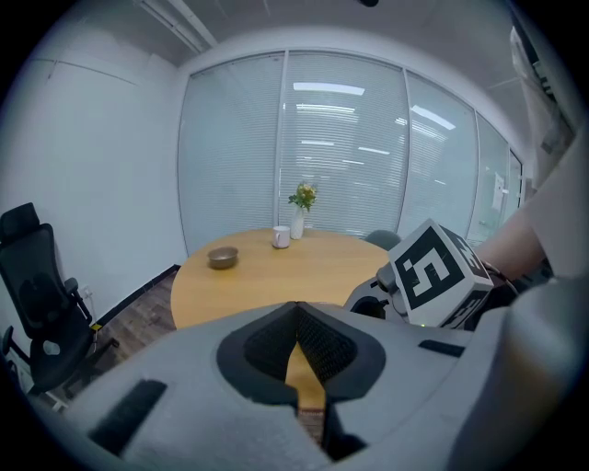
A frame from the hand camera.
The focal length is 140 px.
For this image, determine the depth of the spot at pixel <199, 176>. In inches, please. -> 43.6 inches
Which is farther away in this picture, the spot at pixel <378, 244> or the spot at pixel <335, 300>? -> the spot at pixel <378, 244>
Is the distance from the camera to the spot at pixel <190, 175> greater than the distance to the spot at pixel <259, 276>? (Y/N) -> Y
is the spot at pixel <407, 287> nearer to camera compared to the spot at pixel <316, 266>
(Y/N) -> Y
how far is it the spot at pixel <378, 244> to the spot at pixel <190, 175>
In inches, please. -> 70.4 inches
